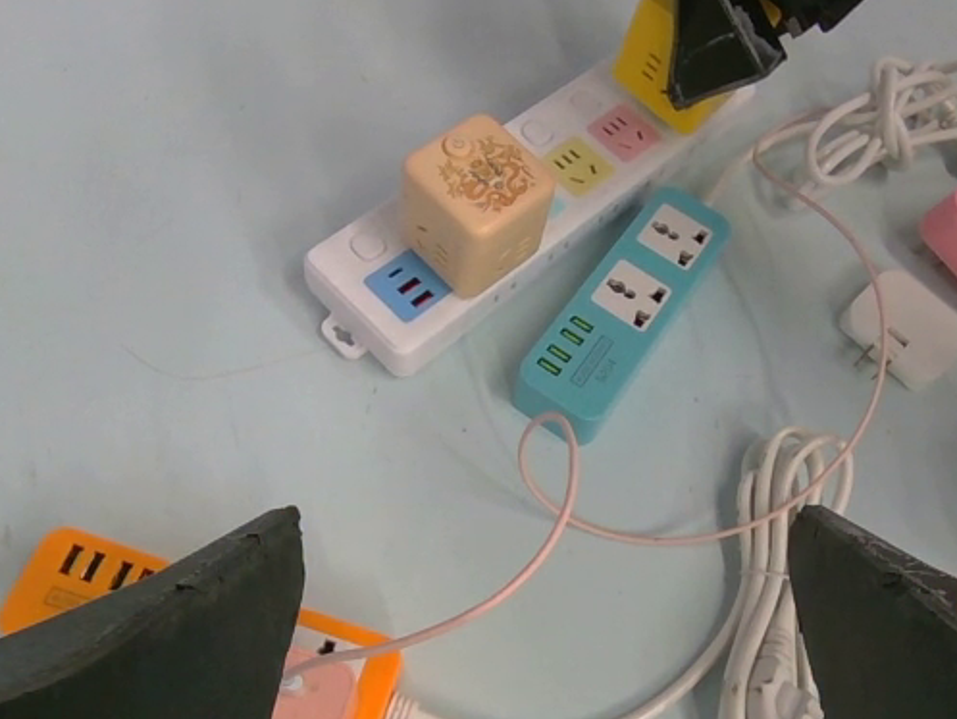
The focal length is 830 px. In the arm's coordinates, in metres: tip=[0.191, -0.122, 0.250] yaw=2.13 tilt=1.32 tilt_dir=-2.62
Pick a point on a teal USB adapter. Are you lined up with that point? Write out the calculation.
Teal USB adapter: at (590, 353)
Spot straight below the gripper: (469, 707)
Error right in the picture ≈ 0.053 m
Error up in the picture ≈ 0.169 m
Picture right, in the arm's axes = (cos(yaw), sin(yaw)) = (cos(2.13), sin(2.13)) = (-0.531, 0.848)
Picture up, in the arm's axes = (-sin(yaw), cos(yaw)) = (-0.848, -0.531)
Move = error right × picture right + error up × picture up = 0.053 × (-0.531, 0.848) + 0.169 × (-0.848, -0.531) = (-0.171, -0.045) m
New position = tip + move = (0.191, -0.122) + (-0.171, -0.045) = (0.020, -0.167) m
Distance to move = √((-0.171)² + (-0.045)²) = 0.177 m
Lined up (within 0.02 m)? 0.177 ≥ 0.02, so no
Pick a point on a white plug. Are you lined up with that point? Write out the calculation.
White plug: at (929, 334)
Spot straight below the gripper: (469, 707)
Error right in the picture ≈ 0.257 m
Error up in the picture ≈ 0.209 m
Picture right, in the arm's axes = (cos(yaw), sin(yaw)) = (cos(2.13), sin(2.13)) = (-0.531, 0.848)
Picture up, in the arm's axes = (-sin(yaw), cos(yaw)) = (-0.848, -0.531)
Move = error right × picture right + error up × picture up = 0.257 × (-0.531, 0.848) + 0.209 × (-0.848, -0.531) = (-0.314, 0.107) m
New position = tip + move = (0.191, -0.122) + (-0.314, 0.107) = (-0.123, -0.015) m
Distance to move = √((-0.314)² + 0.107²) = 0.332 m
Lined up (within 0.02 m)? 0.332 ≥ 0.02, so no
